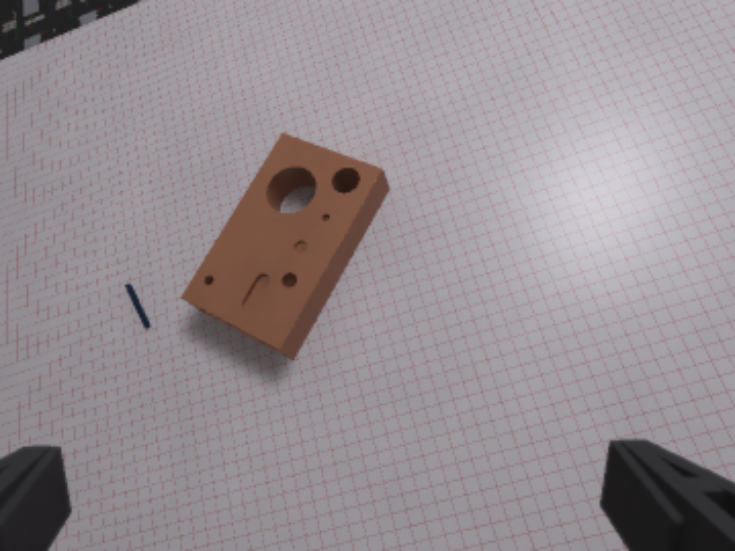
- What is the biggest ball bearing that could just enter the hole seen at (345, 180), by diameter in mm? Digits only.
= 19
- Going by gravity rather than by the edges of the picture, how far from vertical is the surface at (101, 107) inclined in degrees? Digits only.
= 90
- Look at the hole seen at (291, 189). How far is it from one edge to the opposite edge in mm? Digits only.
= 36
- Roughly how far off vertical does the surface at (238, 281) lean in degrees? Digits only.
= 89
